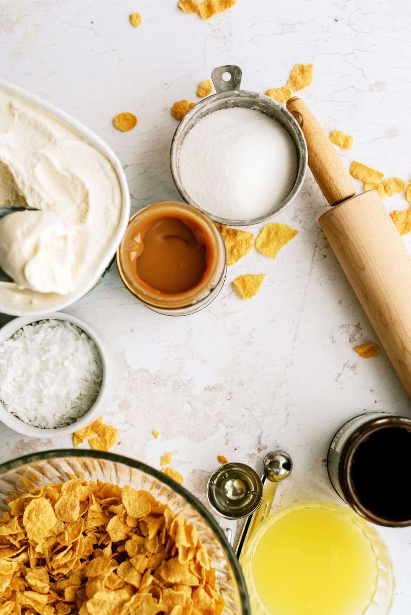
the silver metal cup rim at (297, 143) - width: 85mm
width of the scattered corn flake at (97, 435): 21mm
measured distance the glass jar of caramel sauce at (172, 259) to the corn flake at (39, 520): 178mm
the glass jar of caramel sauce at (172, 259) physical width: 68mm
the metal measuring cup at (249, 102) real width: 83mm
